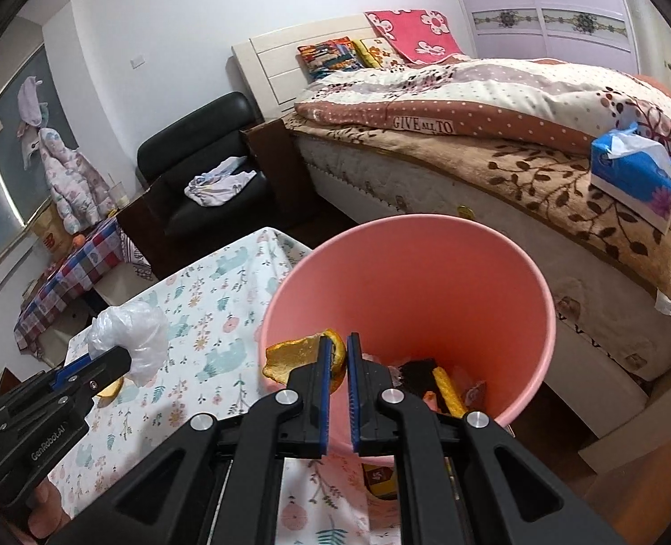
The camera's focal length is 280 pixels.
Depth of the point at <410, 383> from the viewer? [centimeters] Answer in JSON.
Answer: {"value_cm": 31.7}
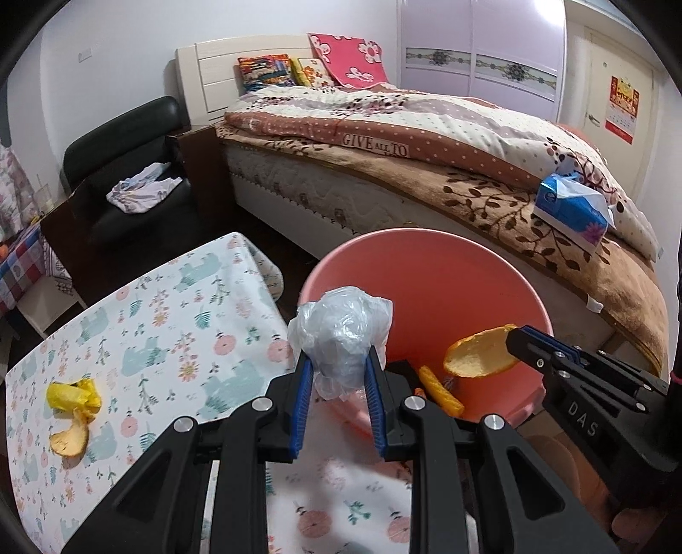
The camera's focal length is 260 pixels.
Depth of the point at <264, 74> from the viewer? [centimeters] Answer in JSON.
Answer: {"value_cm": 119.9}
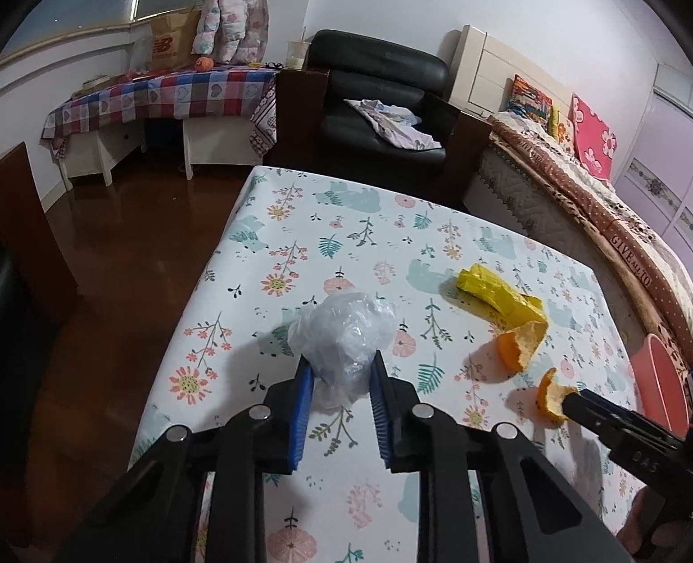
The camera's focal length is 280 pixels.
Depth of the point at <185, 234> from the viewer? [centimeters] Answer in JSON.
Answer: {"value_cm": 88.2}
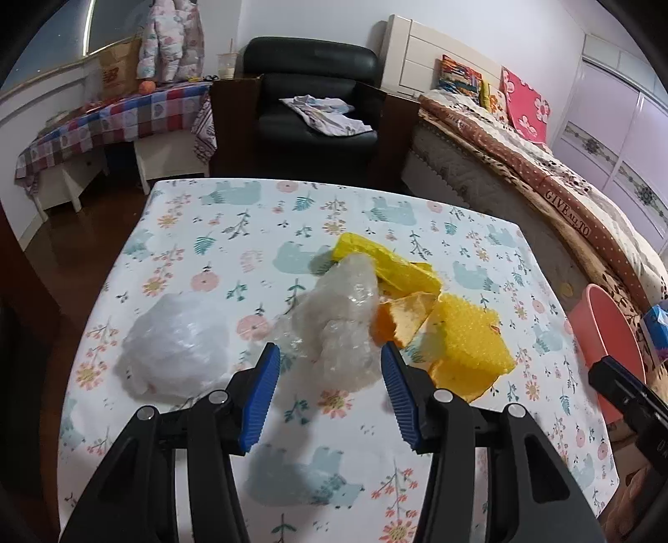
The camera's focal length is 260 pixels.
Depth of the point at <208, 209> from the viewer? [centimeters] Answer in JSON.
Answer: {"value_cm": 23.6}
